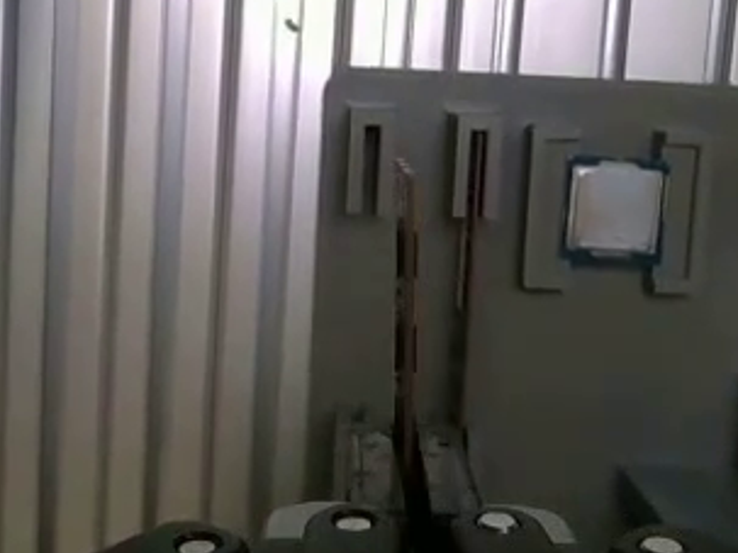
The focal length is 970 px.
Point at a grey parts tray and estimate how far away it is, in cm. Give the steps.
Location: (605, 366)
Opposite edges: (584, 529), (607, 83)
Size in the image = √((607 - 584)² + (529 - 83)²) = 447 px
True size ≈ 16.6 cm
Depth = focal length × true size / size in the image = 970 × 16.6 / 447 = 36.0 cm
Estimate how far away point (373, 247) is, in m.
0.349
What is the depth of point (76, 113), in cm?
34.8
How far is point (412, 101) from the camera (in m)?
0.343
